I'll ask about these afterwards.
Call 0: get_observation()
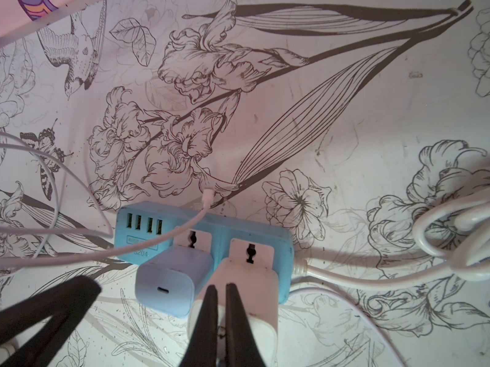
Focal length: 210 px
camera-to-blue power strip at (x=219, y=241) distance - 166 millimeters
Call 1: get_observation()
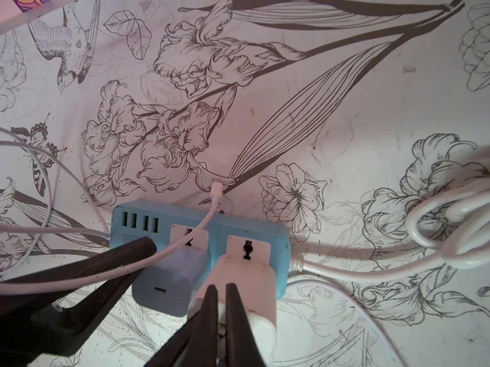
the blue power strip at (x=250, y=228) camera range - 164 millimeters
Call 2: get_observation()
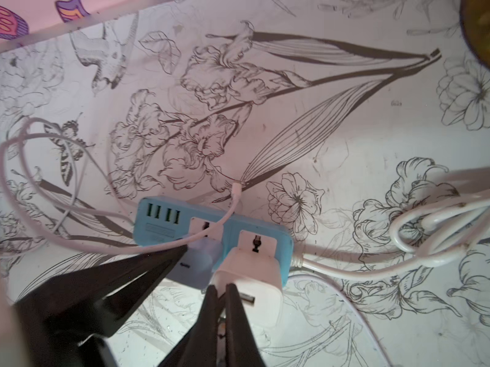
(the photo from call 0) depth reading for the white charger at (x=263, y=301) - 122 millimeters
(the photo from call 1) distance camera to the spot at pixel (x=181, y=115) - 200 millimeters
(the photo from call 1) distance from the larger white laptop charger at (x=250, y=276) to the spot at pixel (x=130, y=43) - 243 millimeters
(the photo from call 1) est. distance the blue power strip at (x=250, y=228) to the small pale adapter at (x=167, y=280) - 69 millimeters
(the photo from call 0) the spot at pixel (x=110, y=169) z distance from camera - 217 millimeters
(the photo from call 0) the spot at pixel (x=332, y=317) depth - 184 millimeters
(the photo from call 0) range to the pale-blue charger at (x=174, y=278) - 129 millimeters
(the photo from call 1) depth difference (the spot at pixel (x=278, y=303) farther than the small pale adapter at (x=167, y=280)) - 64 millimeters
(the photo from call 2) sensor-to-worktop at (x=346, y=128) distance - 216 millimeters
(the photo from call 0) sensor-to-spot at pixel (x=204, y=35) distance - 198 millimeters
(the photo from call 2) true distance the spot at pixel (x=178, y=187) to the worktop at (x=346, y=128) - 187 millimeters
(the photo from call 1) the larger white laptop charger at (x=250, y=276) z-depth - 138 millimeters
